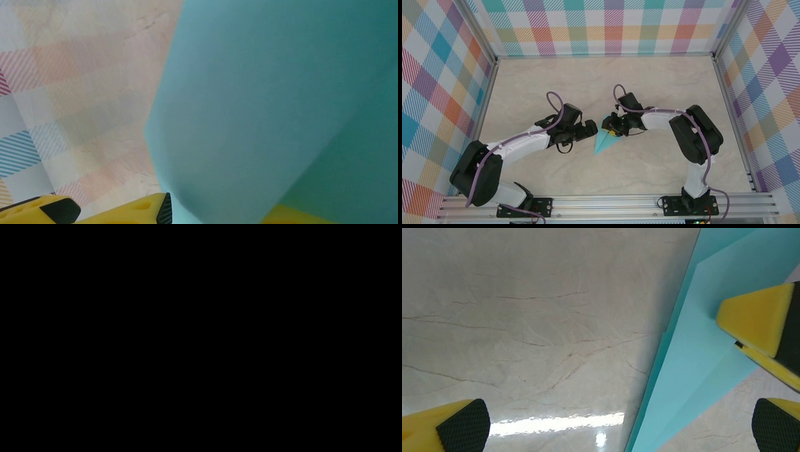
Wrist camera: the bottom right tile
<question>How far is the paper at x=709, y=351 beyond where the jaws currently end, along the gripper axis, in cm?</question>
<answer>6.9</answer>
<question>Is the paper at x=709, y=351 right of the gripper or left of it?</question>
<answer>right</answer>
